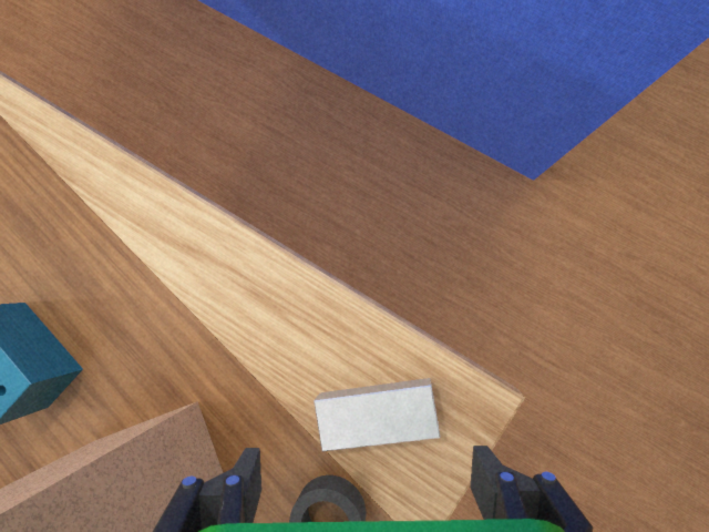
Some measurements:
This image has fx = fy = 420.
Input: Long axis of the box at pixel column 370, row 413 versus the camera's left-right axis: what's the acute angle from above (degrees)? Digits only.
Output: 10
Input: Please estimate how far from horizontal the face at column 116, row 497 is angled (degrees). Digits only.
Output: 90
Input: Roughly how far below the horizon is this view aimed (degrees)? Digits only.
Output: 82
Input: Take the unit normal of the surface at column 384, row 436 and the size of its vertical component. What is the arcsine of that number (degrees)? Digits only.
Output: 90
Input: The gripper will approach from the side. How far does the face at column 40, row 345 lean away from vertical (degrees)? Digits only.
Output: 0
